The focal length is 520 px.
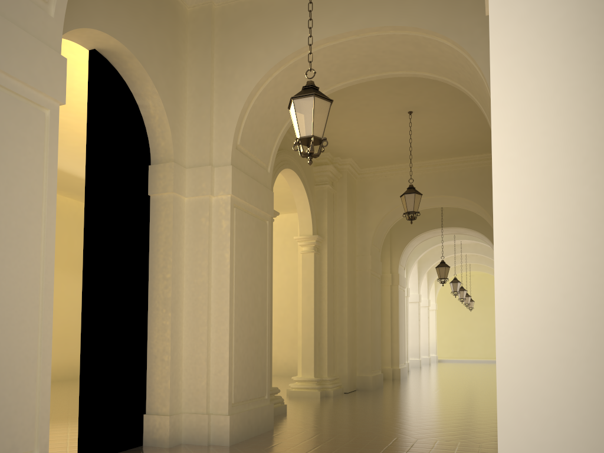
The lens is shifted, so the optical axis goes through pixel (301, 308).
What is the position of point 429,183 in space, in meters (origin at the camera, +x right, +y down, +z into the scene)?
(3.67, -3.63, 14.90)

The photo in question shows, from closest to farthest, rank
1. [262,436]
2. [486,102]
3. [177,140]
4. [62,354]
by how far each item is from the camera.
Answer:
[486,102] < [177,140] < [262,436] < [62,354]

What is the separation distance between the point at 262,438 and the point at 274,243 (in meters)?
14.6

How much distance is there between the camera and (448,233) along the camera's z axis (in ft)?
65.8

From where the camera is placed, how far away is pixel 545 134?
72.3 inches

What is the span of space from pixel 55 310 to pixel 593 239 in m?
19.3

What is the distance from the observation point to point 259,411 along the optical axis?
8.09 m

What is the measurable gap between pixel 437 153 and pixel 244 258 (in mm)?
8534

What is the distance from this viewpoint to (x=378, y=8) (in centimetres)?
682

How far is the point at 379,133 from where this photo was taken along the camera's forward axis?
504 inches

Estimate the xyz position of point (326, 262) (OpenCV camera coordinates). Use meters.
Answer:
(0.66, -1.27, 14.02)

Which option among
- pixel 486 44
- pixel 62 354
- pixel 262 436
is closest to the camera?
pixel 486 44

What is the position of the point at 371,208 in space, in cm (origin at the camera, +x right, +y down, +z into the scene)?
(208, -301, 1548)

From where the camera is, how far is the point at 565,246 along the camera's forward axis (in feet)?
5.88

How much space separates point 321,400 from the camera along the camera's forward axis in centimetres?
1261

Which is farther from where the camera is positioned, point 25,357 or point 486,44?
point 486,44

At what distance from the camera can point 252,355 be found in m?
8.02

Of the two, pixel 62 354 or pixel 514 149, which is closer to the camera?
pixel 514 149

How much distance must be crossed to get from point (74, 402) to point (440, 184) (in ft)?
37.0

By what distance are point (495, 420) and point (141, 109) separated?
7977 mm

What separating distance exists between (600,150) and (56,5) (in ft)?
15.5

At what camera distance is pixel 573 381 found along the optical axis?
176 cm

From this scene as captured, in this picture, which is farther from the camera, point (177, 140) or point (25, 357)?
point (177, 140)
